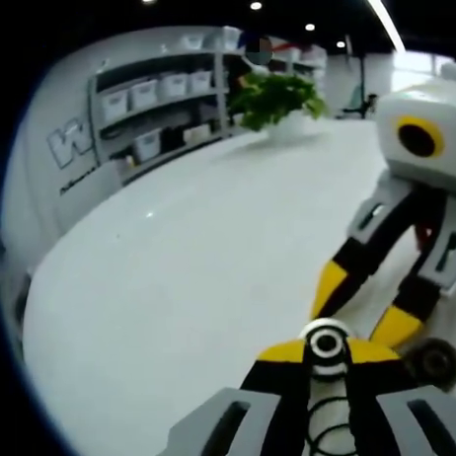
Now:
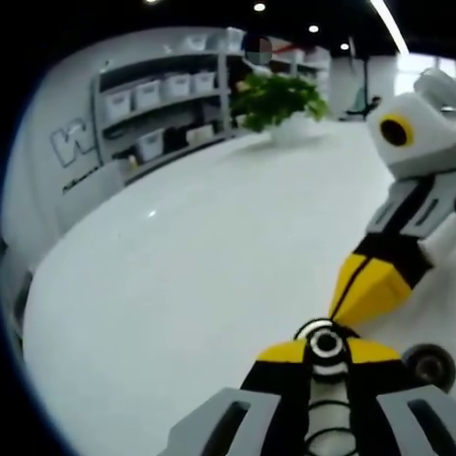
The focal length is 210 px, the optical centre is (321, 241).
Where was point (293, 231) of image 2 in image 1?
[295, 229]
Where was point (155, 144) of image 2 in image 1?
[152, 144]
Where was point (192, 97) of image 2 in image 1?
[189, 96]
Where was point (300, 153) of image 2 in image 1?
[298, 151]
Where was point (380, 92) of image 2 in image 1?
[376, 89]
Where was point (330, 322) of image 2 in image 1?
moved
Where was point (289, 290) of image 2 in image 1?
[293, 289]
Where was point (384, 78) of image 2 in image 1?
[380, 75]
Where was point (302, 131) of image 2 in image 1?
[299, 130]
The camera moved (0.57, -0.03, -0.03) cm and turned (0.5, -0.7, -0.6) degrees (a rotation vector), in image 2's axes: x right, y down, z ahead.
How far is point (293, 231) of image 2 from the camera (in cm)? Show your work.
Same point in image 1: (295, 229)
Lens distortion: small
With the camera's turn undone = (295, 229) rotated by (-0.5, 0.7, 0.6) degrees = (298, 231)
Shift in x = 298 - 293 = 5 px, too small to triangulate
Depth: about 26.1 cm
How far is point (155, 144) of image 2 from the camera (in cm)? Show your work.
Same point in image 1: (152, 144)
Lens distortion: too large to triangulate
Depth: about 143.6 cm
